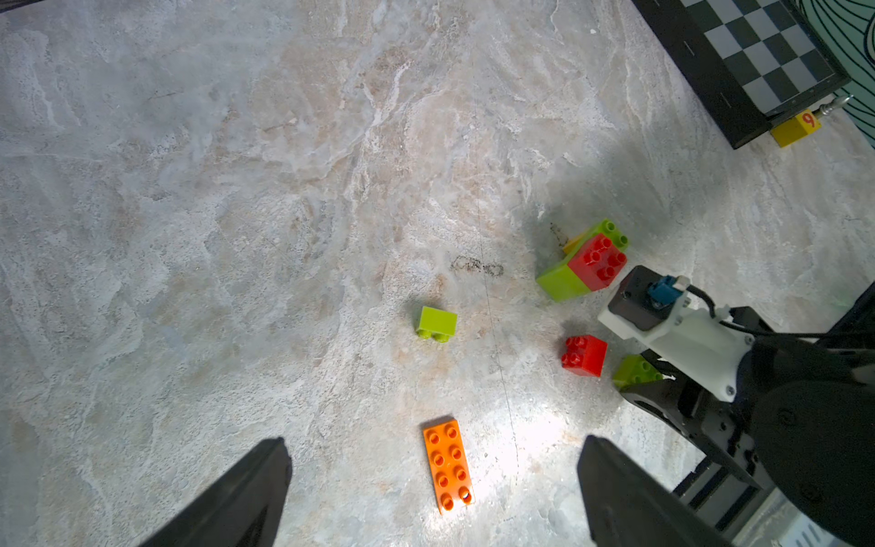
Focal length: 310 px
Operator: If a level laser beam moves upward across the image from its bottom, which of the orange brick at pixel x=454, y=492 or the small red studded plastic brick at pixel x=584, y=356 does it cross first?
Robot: the orange brick
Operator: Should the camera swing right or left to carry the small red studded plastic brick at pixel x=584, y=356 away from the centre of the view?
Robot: left
